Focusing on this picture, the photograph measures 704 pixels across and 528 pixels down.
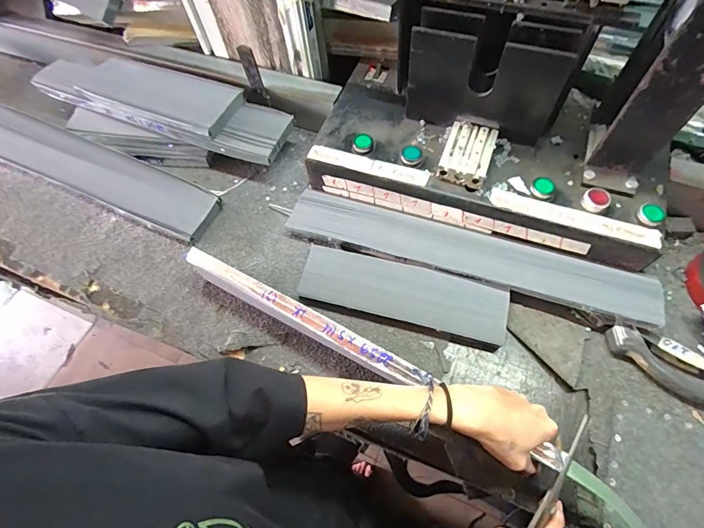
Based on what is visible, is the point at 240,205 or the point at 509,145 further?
the point at 240,205

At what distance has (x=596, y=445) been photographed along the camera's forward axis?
425 millimetres

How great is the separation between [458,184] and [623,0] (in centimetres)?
22.9

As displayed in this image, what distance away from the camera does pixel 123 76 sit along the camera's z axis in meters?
0.629

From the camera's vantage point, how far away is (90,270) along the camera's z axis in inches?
21.74

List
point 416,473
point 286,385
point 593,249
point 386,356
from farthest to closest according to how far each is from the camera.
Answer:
point 416,473 > point 593,249 > point 386,356 > point 286,385

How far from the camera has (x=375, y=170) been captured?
0.522 m

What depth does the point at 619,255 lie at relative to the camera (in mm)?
468

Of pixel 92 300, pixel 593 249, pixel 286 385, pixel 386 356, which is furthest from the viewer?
pixel 92 300

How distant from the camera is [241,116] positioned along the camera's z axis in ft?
1.967

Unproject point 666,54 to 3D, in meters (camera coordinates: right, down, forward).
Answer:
(0.285, -0.190, 0.351)

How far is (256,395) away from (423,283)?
255mm

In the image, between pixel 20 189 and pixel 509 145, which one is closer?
pixel 509 145

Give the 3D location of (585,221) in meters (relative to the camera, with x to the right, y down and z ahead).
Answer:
(0.279, -0.051, 0.462)

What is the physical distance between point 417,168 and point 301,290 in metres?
0.225

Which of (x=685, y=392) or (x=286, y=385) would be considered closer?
(x=286, y=385)

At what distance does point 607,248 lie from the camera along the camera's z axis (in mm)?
464

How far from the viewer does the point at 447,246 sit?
517 mm

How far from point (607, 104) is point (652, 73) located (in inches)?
5.80

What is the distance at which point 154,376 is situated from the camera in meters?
0.328

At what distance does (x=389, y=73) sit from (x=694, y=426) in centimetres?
59.9

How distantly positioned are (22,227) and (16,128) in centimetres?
17.5

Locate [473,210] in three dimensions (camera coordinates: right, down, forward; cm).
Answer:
(15.6, -6.9, 49.6)
